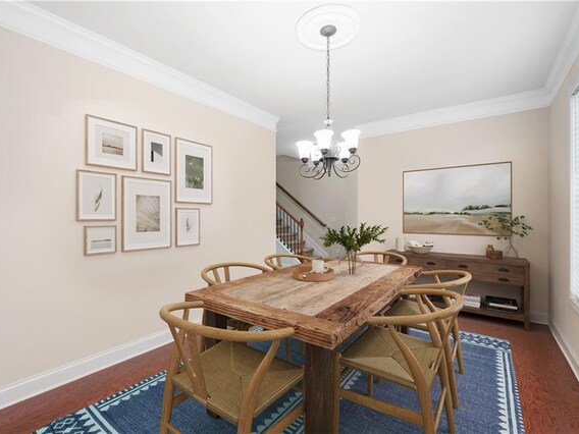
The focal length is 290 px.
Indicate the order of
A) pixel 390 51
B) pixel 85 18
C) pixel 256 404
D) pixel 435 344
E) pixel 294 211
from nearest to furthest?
pixel 256 404, pixel 435 344, pixel 85 18, pixel 390 51, pixel 294 211

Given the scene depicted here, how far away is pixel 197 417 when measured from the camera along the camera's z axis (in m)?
1.74

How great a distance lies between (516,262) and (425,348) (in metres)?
2.37

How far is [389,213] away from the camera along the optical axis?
172 inches

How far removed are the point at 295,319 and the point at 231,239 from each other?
2.35 meters

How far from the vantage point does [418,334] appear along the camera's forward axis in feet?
9.73

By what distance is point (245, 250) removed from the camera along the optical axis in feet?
12.2

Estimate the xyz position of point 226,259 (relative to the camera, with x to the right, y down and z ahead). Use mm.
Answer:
(-759, 508, 3461)

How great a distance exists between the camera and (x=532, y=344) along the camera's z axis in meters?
2.83

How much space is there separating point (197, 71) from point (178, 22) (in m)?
0.70

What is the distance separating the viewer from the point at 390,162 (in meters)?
4.38

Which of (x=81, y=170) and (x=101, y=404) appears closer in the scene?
(x=101, y=404)

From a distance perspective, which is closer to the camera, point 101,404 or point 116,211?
point 101,404

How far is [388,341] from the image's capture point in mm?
1725

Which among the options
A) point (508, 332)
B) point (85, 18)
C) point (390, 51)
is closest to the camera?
point (85, 18)

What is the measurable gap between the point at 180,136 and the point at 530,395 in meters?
3.53

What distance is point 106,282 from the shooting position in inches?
92.5

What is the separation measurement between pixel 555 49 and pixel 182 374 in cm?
367

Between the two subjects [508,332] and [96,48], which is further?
[508,332]

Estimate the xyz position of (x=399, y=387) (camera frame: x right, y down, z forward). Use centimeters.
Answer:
(77, 121, 209)

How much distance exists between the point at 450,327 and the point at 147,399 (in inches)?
75.8

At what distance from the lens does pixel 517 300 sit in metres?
3.52

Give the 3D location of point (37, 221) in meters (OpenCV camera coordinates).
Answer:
(-1.77, 0.03, 1.97)
